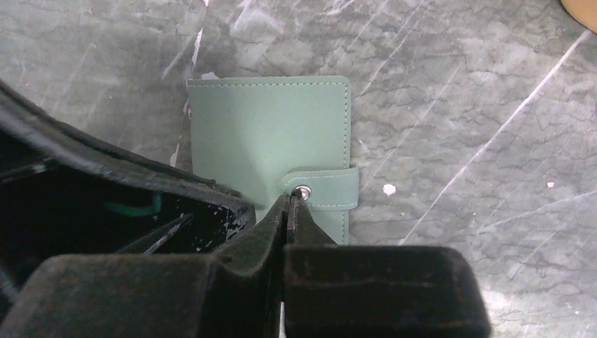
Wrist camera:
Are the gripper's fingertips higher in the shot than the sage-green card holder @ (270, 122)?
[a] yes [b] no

b

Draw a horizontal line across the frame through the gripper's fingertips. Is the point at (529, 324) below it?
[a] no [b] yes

b

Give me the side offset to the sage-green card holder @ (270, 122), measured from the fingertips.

Left 1.1 cm

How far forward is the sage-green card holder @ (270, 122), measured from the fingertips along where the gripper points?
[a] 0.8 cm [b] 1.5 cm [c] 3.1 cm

c

